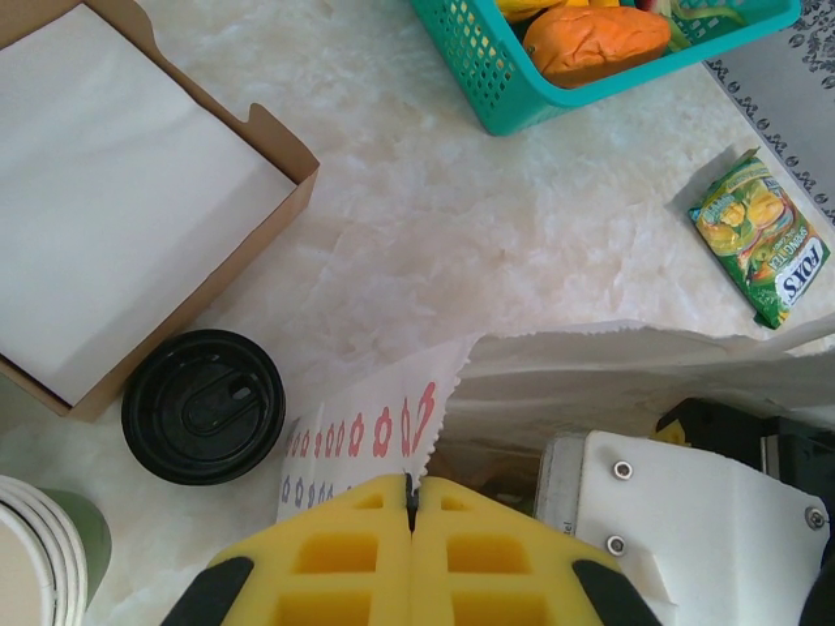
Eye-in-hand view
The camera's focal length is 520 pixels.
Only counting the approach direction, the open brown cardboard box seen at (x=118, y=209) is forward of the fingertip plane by 25.1 cm.
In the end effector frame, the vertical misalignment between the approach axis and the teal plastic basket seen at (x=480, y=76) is 6.6 cm up.
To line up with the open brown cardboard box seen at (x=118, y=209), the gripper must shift left.
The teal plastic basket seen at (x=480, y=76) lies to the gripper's right.
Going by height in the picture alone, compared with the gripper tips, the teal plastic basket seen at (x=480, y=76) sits higher.
